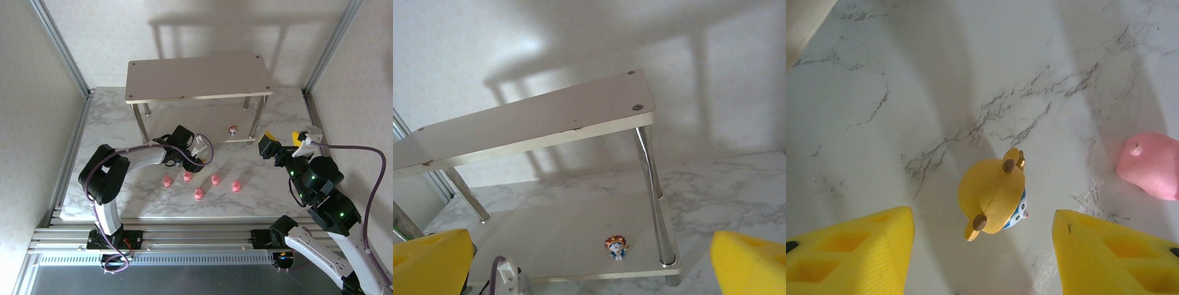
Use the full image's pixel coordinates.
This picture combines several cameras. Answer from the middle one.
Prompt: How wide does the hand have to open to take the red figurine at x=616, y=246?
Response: approx. 3.5cm

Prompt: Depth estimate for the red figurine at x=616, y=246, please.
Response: approx. 42.7cm

